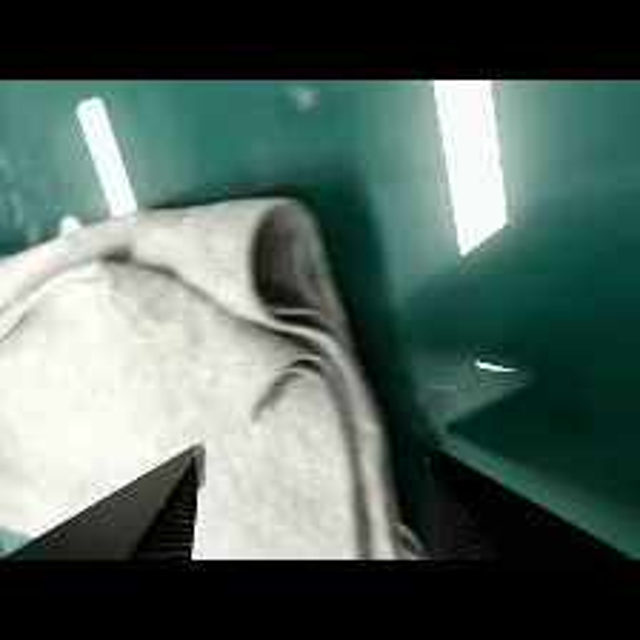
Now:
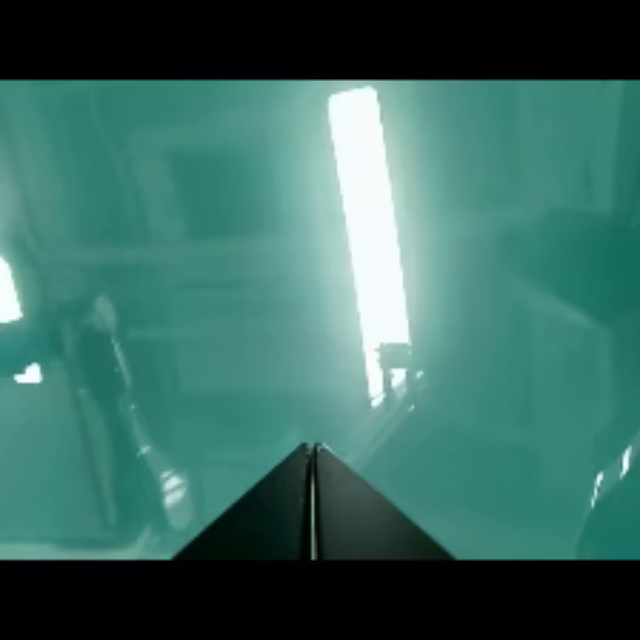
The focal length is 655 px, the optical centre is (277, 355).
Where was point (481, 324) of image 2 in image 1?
out of view
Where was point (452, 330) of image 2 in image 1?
out of view
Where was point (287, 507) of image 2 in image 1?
on the gripper
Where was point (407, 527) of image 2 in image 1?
on the gripper
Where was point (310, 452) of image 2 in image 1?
on the gripper
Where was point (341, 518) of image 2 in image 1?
on the gripper
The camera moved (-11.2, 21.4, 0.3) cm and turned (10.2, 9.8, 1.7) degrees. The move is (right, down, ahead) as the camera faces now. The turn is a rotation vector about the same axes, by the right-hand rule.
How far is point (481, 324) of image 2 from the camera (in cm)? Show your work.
Match in image 1: out of view, so can't triangulate
Estimated depth: about 26.6 cm
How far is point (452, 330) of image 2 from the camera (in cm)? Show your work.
Match in image 1: out of view, so can't triangulate
Estimated depth: about 27.2 cm
